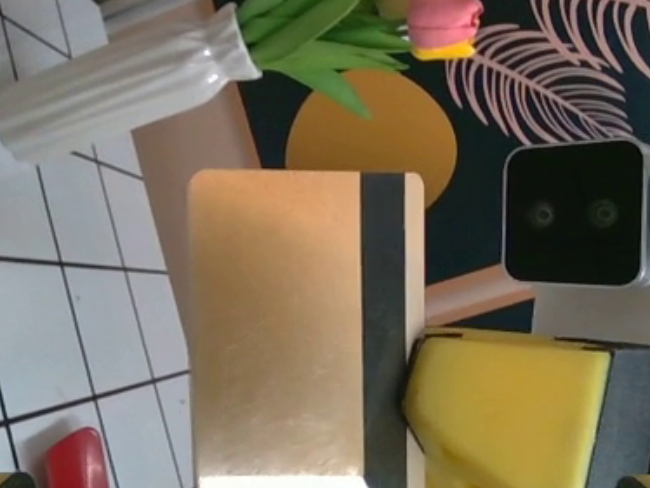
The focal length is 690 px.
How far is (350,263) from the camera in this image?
0.110 meters

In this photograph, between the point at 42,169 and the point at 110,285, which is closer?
the point at 42,169

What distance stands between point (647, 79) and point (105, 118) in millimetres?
525

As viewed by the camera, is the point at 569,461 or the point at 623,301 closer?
the point at 569,461

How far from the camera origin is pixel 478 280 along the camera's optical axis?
695 millimetres

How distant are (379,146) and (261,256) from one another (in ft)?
2.092

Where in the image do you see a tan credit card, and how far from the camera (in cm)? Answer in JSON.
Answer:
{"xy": [285, 358], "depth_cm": 10.3}

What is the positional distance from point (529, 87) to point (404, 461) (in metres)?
0.647

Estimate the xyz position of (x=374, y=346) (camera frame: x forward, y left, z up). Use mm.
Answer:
(116, -8, -17)

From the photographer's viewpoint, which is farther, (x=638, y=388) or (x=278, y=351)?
(x=638, y=388)

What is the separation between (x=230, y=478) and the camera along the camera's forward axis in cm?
9.8

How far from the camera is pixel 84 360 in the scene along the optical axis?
489 mm

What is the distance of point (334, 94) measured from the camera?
1.602 ft

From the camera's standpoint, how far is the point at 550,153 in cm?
20.5

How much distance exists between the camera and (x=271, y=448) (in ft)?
0.333

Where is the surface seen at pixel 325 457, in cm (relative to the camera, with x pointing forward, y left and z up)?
(10.8, 0.0, -3.4)

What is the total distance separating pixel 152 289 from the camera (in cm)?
64.1

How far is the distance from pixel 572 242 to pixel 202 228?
0.139 m
